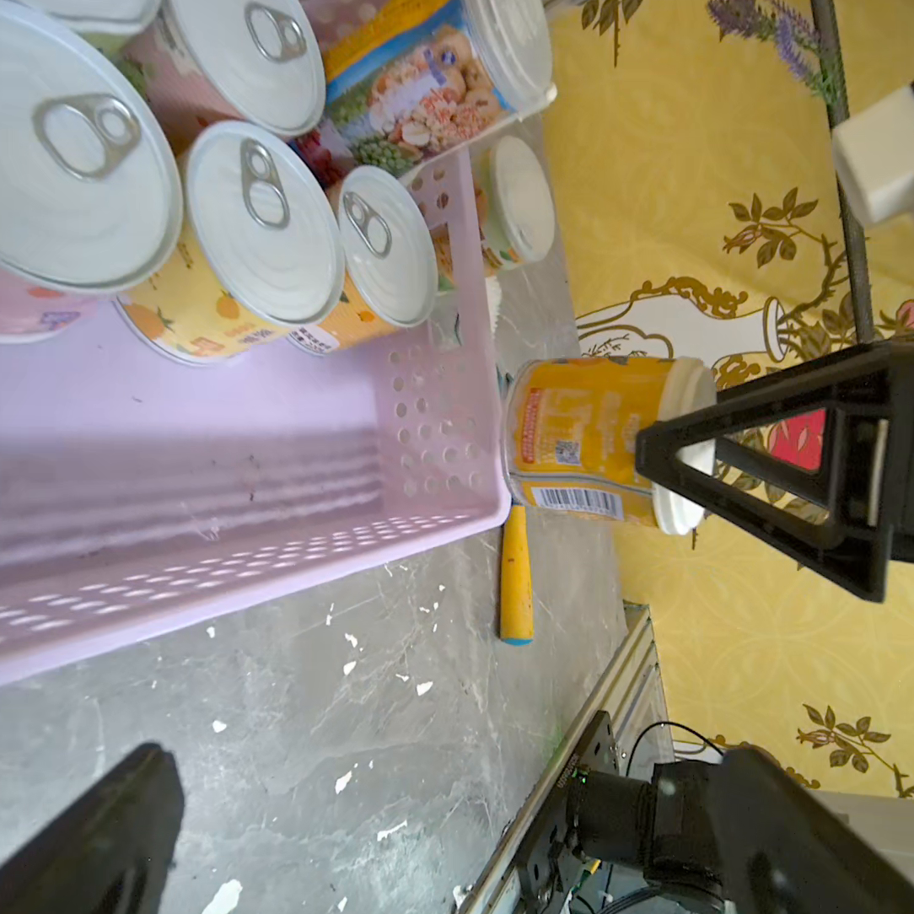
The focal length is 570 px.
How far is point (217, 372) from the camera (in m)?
0.26
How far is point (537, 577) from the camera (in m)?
0.51
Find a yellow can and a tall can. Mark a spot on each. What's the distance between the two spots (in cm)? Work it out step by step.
Yellow can: at (582, 407), depth ≈ 22.1 cm
Tall can: at (250, 281), depth ≈ 21.1 cm
Offset across the image ≈ 13.4 cm
Depth offset = 22.1 - 21.1 = 1.0 cm
Straight-line distance = sqrt(offset across the image^2 + depth offset^2) = sqrt(13.4^2 + 1.0^2) = 13.4 cm
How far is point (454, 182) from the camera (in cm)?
31.6
